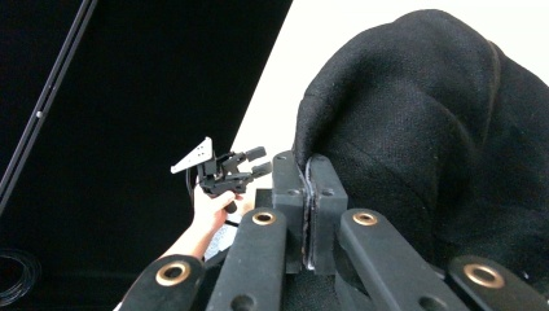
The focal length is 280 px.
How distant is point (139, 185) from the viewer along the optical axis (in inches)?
52.69

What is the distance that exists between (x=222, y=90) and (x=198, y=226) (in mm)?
1039

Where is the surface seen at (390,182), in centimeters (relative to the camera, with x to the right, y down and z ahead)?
(5.3, 1.2, 12.8)

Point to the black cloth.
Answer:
(421, 117)

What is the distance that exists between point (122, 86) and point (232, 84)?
51.8cm

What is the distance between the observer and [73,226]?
1241 millimetres

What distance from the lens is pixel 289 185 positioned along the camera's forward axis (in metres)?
0.088

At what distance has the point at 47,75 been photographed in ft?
3.346

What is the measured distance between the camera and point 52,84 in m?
1.031

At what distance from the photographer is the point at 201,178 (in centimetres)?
51.3

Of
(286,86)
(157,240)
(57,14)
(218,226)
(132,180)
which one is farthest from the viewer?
(157,240)

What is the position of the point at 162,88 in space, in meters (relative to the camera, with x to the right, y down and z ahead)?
(-0.507, -0.302, 1.277)

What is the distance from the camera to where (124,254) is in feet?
4.637

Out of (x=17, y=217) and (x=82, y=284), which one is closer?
(x=17, y=217)

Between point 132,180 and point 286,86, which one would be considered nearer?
point 286,86

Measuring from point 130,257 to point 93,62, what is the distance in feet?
3.110

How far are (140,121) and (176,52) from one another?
35.2cm

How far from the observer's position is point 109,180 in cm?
126.2
